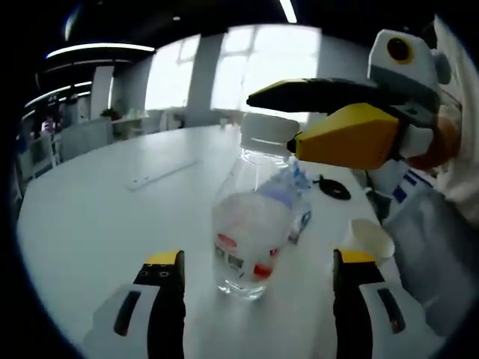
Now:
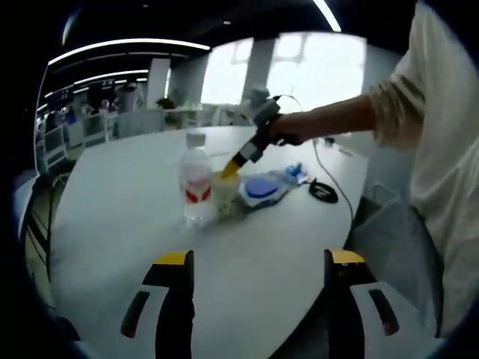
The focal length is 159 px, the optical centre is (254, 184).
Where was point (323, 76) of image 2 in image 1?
[275, 68]
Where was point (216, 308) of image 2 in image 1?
out of view
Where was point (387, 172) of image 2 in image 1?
hidden
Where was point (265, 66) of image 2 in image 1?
[212, 64]
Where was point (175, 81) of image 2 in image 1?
[118, 90]
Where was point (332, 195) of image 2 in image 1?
[343, 191]
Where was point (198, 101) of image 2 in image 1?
[143, 108]
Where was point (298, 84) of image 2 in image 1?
[248, 78]
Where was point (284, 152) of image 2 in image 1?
hidden
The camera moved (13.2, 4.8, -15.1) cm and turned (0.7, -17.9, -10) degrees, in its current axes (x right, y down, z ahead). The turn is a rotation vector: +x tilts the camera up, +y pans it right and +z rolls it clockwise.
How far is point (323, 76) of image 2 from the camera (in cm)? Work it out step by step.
Match in image 1: (275, 68)
Lens distortion: too large to triangulate
Depth by eye: about 196.5 cm
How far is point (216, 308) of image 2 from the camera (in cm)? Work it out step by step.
Match in image 1: out of view, so can't triangulate
Depth by eye: about 16.3 cm
